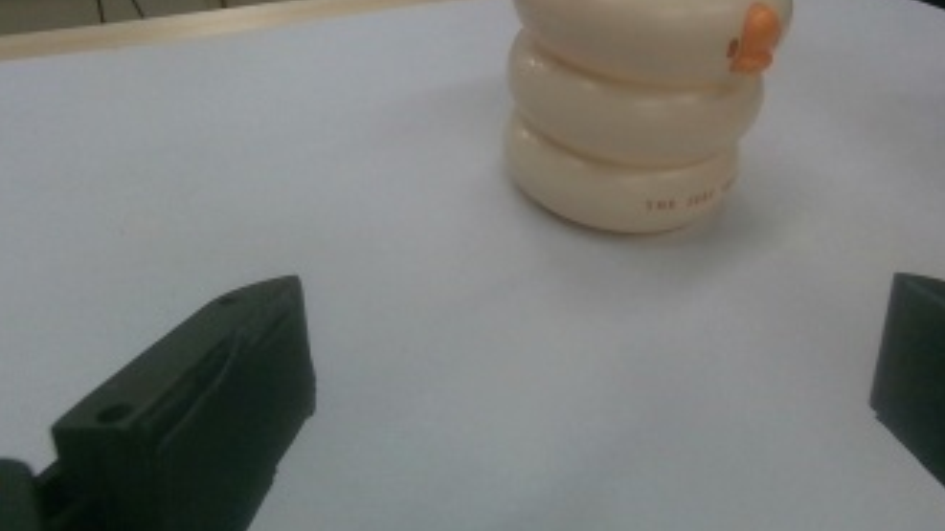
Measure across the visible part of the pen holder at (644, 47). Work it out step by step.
Actual span ≈ 9.3 cm
Edges: (509, 73), (758, 83)
Span in the image = √((758 − 509)² + (83 − 73)²) = 249 px
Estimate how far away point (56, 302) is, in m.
0.205
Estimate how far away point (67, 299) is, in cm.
20.7
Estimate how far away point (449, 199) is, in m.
0.266
